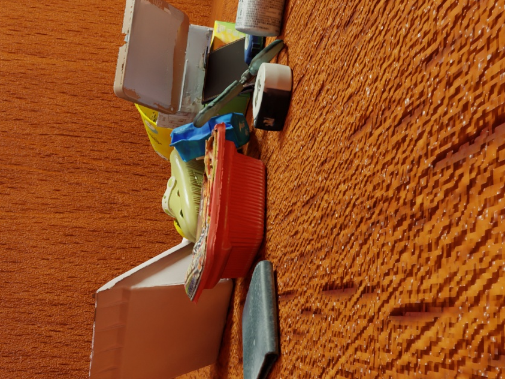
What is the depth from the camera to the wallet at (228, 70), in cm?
88.2
